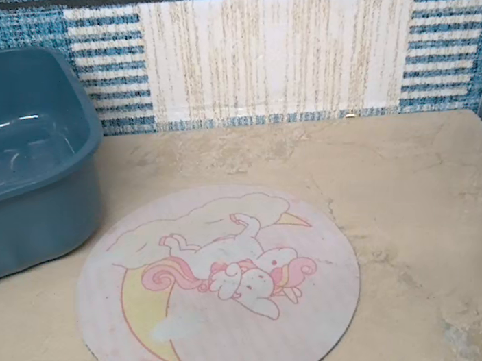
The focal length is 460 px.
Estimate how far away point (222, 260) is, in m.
0.314
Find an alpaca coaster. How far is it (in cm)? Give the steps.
Position in the image: (219, 279)
Edge pixels: (78, 310), (358, 275)
Size in pixels = √((358 - 78)² + (310 - 275)²) = 282 px
Actual size ≈ 17.8 cm
Depth = focal length × actual size / size in pixels = 460 × 17.8 / 282 = 29.0 cm
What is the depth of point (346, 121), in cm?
46.0
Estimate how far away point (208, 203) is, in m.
0.365
